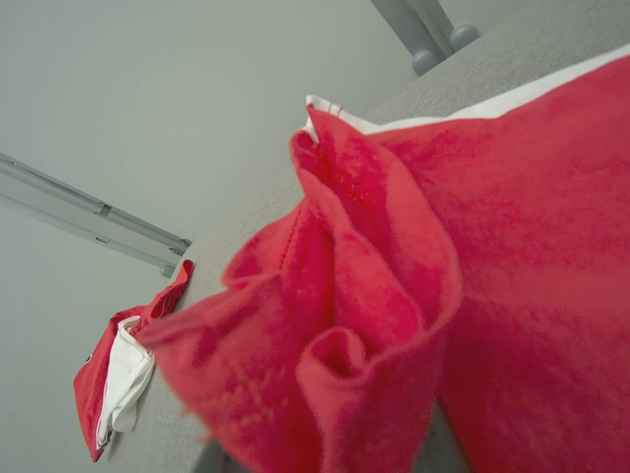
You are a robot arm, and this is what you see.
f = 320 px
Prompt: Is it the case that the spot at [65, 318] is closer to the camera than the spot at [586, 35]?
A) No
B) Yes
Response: A

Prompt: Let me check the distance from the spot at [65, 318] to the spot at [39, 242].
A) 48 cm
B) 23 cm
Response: B

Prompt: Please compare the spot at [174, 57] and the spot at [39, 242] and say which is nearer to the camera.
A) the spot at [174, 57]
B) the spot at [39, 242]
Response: A

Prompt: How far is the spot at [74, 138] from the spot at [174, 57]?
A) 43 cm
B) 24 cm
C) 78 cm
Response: A

